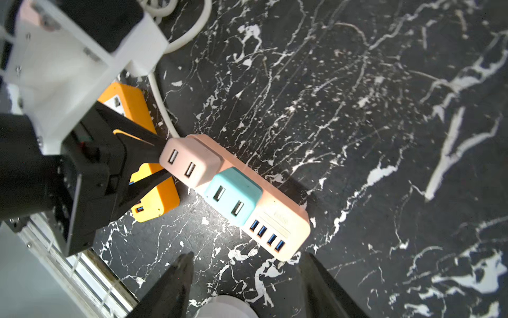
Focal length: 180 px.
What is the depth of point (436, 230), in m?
0.174
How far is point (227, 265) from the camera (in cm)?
23.8
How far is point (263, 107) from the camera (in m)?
0.203
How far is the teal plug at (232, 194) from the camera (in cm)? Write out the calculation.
True size ≈ 4.2 cm
Edges: (212, 179), (253, 210)
Size in pixels = √((253 − 212)² + (210 − 179)²) = 51 px
Distance from the camera = focal length × true size ÷ size in pixels = 180 × 4.2 ÷ 51 = 14.8 cm
